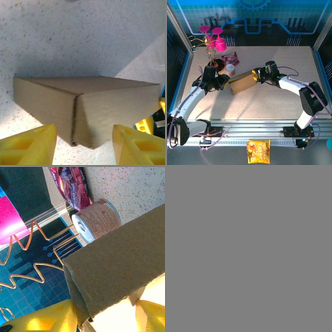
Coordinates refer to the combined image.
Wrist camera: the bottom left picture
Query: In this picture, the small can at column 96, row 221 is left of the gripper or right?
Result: left
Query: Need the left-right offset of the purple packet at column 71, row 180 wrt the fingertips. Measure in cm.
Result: left: 6.2 cm
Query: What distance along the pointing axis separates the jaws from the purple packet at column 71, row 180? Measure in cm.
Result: approx. 24.4 cm
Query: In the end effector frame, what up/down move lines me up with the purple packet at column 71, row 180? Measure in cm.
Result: up: 5.3 cm
